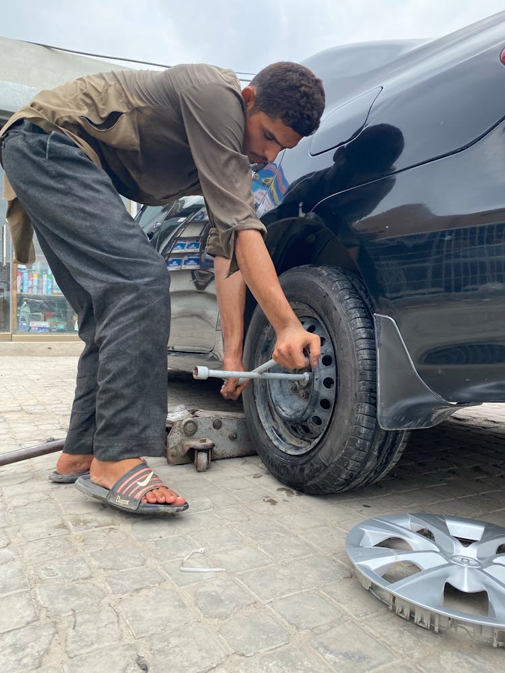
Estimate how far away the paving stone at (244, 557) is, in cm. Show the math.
Edge pixels: (214, 563), (271, 555)
Physical size: about 14.8 cm
Size in the image = sqrt((271 - 214)^2 + (563 - 555)^2) = 58 px
Focal length: about 530 px
Distance from the camera = focal length * physical size / size in the image = 530 * 14.8 / 58 = 135.2 cm
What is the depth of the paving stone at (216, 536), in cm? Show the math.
Edge pixels: (191, 539), (242, 536)
Physical size: about 14.4 cm
Size in the image = sqrt((242 - 191)^2 + (539 - 536)^2) = 51 px
Distance from the camera = focal length * physical size / size in the image = 530 * 14.4 / 51 = 149.6 cm
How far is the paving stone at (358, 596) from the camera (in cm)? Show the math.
Edge pixels: (344, 570), (384, 614)
Physical size: about 13.7 cm
Size in the image = sqrt((384 - 344)^2 + (614 - 570)^2) = 59 px
Distance from the camera = focal length * physical size / size in the image = 530 * 13.7 / 59 = 123.1 cm
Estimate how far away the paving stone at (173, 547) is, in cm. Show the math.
Edge pixels: (152, 551), (198, 545)
Physical size: about 12.6 cm
Size in the image = sqrt((198 - 152)^2 + (551 - 545)^2) = 46 px
Distance from the camera = focal length * physical size / size in the image = 530 * 12.6 / 46 = 145.2 cm
